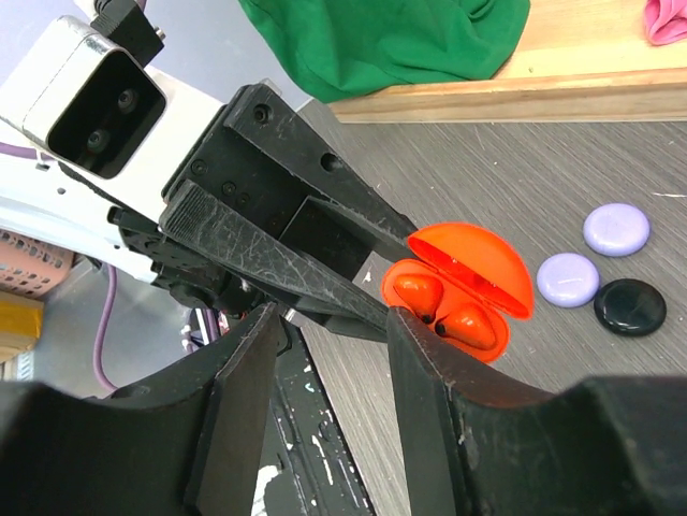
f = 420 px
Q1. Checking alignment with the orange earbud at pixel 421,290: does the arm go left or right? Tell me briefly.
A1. From what I can see, right.

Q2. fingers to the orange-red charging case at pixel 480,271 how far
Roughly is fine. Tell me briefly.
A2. About 5 cm from the orange-red charging case.

